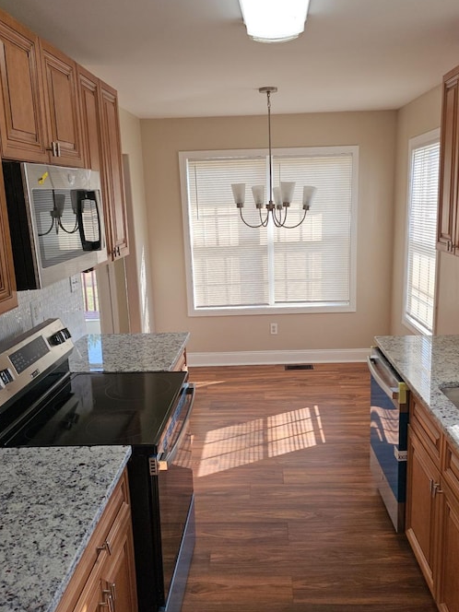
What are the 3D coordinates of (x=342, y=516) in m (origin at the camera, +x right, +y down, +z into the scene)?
(0.63, 1.18, 2.84)

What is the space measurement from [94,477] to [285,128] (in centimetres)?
420

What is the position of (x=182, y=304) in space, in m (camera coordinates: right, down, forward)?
(-0.50, -0.01, 5.45)

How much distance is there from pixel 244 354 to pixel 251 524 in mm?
2762

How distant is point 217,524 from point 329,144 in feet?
12.1

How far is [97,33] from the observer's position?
236 cm

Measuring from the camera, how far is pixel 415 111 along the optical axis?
4.31m

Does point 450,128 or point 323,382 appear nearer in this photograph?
point 450,128

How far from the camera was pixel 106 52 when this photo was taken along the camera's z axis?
2677 mm

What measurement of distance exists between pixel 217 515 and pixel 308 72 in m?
2.73

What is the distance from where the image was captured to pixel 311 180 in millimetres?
5106

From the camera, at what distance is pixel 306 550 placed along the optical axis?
8.52 feet

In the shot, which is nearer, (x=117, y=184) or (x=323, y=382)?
(x=117, y=184)

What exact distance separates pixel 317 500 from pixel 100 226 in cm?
198

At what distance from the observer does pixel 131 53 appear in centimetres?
270

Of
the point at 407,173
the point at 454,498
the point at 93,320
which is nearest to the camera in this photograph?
the point at 454,498

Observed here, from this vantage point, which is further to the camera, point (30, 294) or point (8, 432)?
point (30, 294)

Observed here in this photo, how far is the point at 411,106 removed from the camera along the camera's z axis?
440 centimetres

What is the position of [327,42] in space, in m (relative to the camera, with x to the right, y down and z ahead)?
(0.49, -1.32, 2.56)

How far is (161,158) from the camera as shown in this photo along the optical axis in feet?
16.9

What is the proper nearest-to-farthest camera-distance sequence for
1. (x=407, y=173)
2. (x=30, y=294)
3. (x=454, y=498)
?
(x=454, y=498) < (x=30, y=294) < (x=407, y=173)

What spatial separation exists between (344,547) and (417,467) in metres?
0.62

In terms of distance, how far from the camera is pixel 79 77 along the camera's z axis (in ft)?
7.88
